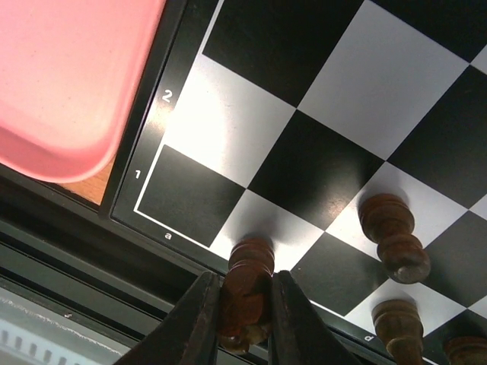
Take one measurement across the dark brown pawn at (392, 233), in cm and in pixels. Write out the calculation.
Real size ≈ 2.9 cm
Opposite edges: (374, 196), (417, 281)
Apparent size = √((417 - 374)² + (281 - 196)²) = 95 px
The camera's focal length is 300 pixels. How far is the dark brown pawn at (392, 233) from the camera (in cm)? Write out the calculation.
Depth = focal length × real size / apparent size = 300 × 2.9 / 95 = 9.2 cm
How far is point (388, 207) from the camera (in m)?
0.090
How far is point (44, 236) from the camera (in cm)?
16.0
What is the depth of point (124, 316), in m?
0.177
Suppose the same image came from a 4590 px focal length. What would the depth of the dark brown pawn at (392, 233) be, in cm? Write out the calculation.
Depth = focal length × real size / apparent size = 4590 × 2.9 / 95 = 140.1 cm
